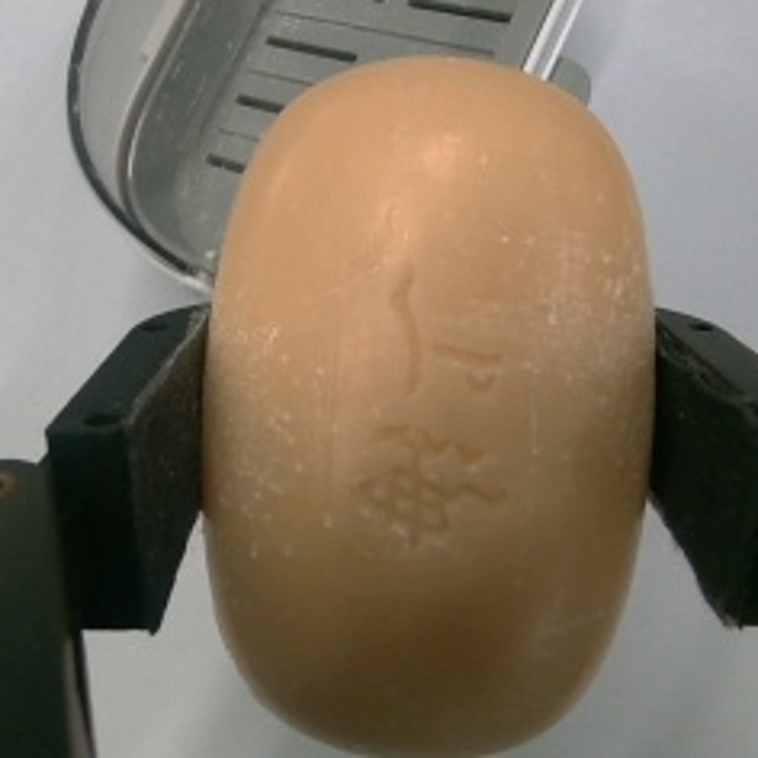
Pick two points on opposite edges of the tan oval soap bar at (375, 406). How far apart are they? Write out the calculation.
Physical size ≈ 5.7 cm
Opposite edges: (207, 406), (650, 406)
Apparent size = 650 - 207 = 443 px
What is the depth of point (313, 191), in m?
0.085
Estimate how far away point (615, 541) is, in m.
0.086
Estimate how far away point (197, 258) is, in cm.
14.2
